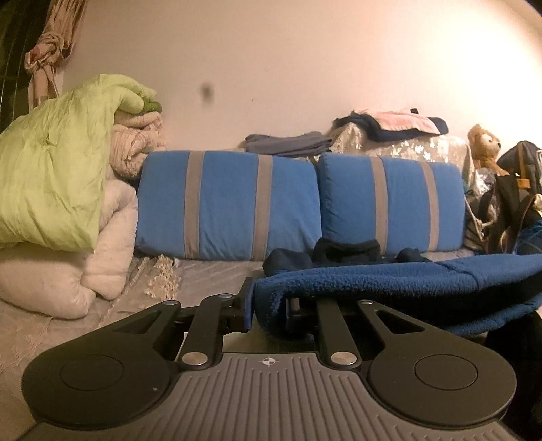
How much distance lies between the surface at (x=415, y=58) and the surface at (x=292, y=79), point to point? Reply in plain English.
Going straight from the surface at (x=415, y=58) to the surface at (x=292, y=79) covers 69.9 centimetres.

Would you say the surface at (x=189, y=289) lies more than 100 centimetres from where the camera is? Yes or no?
No.

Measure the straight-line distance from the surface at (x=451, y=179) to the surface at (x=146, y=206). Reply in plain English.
Going straight from the surface at (x=451, y=179) to the surface at (x=146, y=206) covers 108.2 centimetres.

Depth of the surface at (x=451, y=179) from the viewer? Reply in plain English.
The surface at (x=451, y=179) appears at a camera distance of 77.1 centimetres.

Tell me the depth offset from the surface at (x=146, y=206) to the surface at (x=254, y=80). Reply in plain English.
The front-to-back separation from the surface at (x=146, y=206) back to the surface at (x=254, y=80) is 31.5 centimetres.

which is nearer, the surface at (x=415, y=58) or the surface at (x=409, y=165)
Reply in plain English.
Of the surface at (x=409, y=165) and the surface at (x=415, y=58), the one nearer the lens is the surface at (x=409, y=165).

